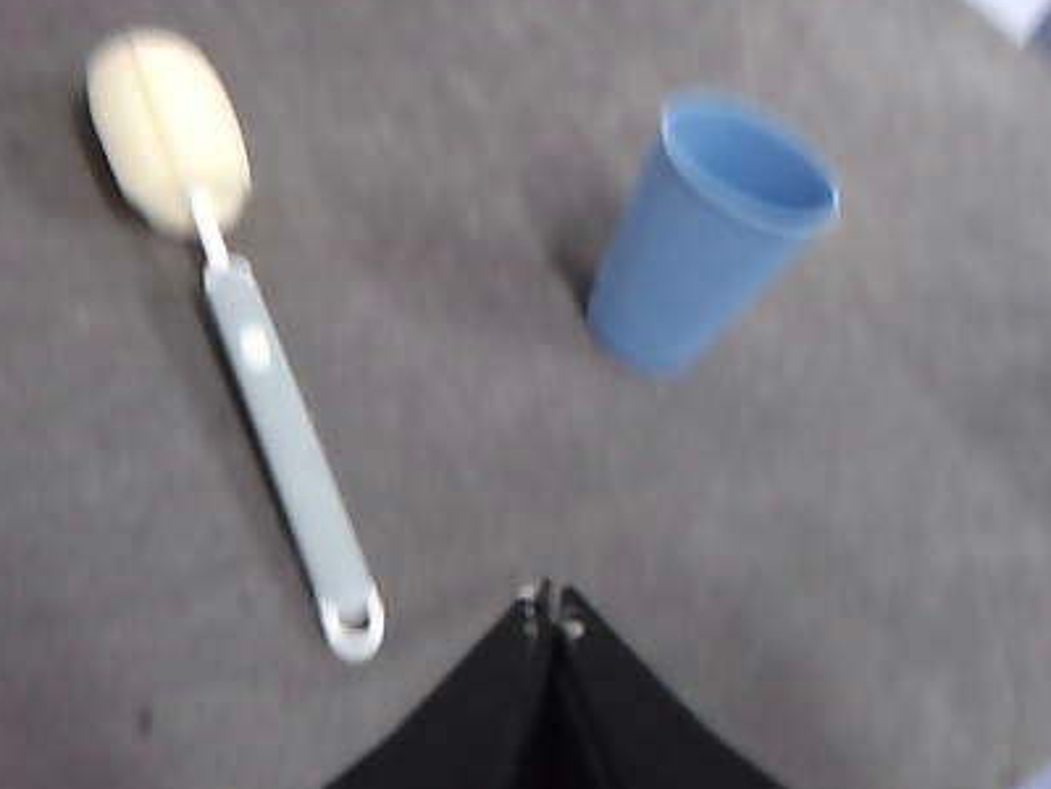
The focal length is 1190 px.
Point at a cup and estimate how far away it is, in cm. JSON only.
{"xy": [737, 216], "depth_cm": 47.3}
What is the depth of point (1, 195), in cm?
46.0
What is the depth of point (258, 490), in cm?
41.5
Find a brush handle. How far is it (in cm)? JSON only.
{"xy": [348, 595], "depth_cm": 39.4}
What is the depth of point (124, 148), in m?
0.464
